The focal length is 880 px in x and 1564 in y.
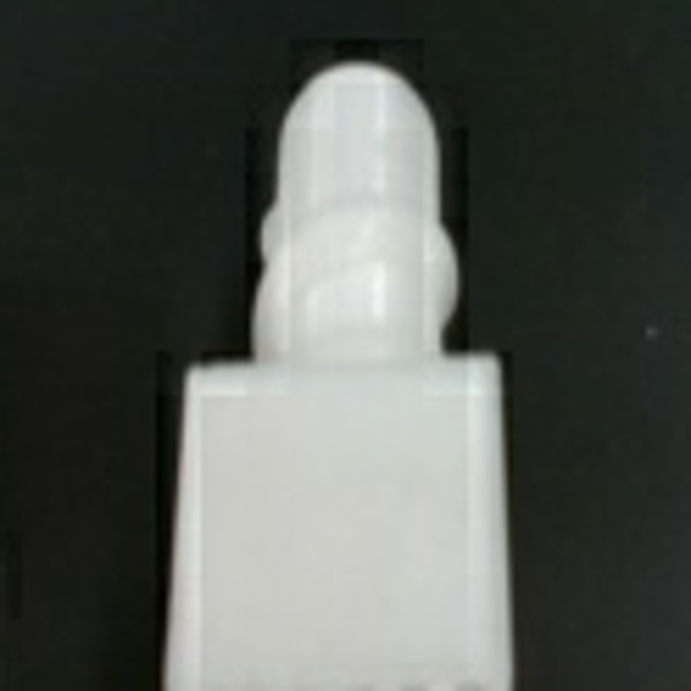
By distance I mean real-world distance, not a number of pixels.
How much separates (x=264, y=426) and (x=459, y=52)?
0.202 feet

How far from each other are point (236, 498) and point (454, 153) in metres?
0.057

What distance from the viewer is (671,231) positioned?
121 mm

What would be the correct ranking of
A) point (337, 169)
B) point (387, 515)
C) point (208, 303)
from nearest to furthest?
point (387, 515) → point (337, 169) → point (208, 303)

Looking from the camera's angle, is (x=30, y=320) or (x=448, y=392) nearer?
(x=448, y=392)

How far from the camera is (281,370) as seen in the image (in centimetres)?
8.7

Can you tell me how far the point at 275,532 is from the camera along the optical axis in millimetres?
82

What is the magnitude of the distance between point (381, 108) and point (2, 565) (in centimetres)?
5.8

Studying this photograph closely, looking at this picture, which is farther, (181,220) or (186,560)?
(181,220)

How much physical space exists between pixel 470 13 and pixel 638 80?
0.026m

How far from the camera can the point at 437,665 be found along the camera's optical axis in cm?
7.6

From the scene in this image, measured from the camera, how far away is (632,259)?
0.120 meters

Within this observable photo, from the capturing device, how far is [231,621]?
0.260 feet

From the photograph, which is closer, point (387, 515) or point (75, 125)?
point (387, 515)

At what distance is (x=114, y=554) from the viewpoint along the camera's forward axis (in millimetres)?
114

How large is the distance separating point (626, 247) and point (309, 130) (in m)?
0.047

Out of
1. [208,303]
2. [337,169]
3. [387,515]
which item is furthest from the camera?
[208,303]

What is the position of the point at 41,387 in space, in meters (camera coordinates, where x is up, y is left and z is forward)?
(-0.003, 0.041, 0.122)

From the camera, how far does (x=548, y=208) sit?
12.4 cm

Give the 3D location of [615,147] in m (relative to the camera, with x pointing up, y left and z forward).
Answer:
(0.016, -0.039, 0.126)

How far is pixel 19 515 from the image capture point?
116 millimetres

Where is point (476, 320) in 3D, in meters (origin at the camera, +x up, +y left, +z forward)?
(0.002, -0.018, 0.120)
